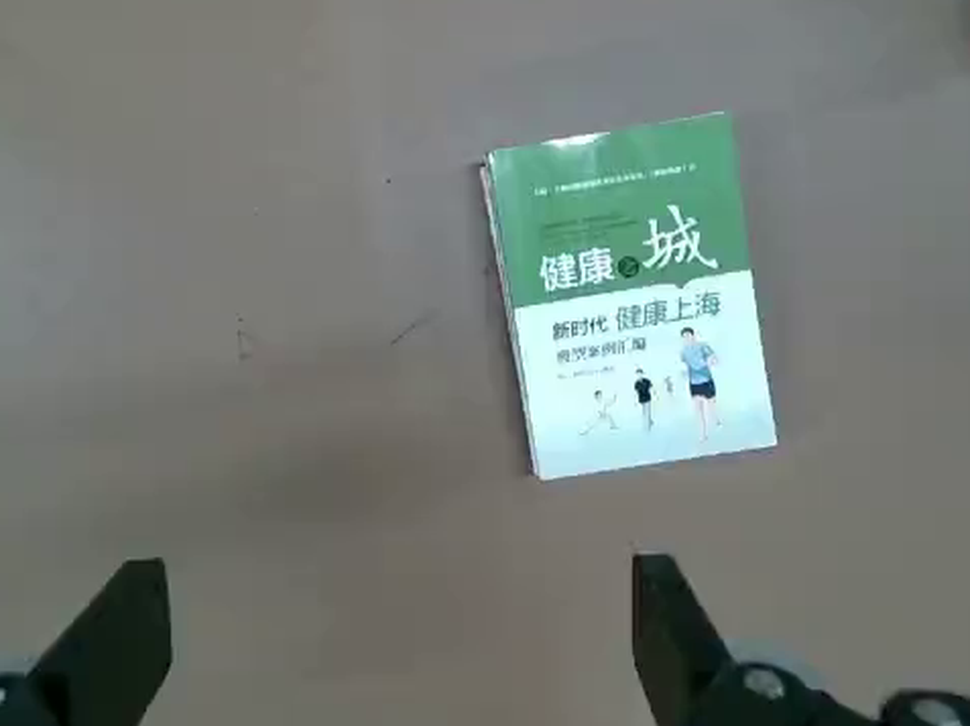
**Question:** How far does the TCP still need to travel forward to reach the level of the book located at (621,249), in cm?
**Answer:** 41.0cm

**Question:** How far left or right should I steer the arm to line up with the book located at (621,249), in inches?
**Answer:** 5.0in to the right

